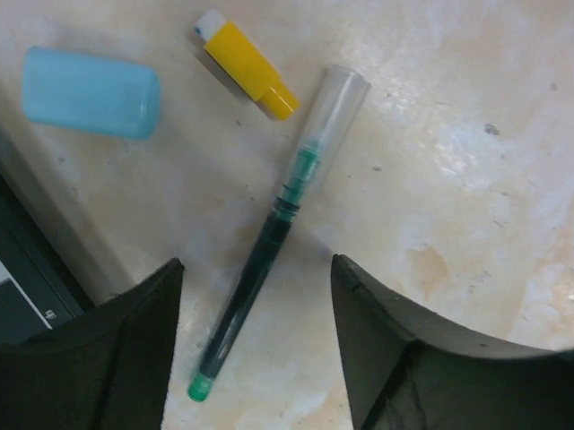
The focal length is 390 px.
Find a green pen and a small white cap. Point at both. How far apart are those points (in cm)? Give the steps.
Green pen: pixel (343, 90), depth ~ 13.7 cm
Small white cap: pixel (212, 21), depth ~ 12.5 cm
Gap across the image ~ 4.9 cm
Depth gap = 13.7 - 12.5 = 1.2 cm
Straight-line distance = sqrt(gap across the image**2 + depth gap**2) = sqrt(4.9**2 + 1.2**2) = 5.0 cm
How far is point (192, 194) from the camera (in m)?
0.146
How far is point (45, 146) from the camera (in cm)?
14.0
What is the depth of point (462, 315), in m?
0.163
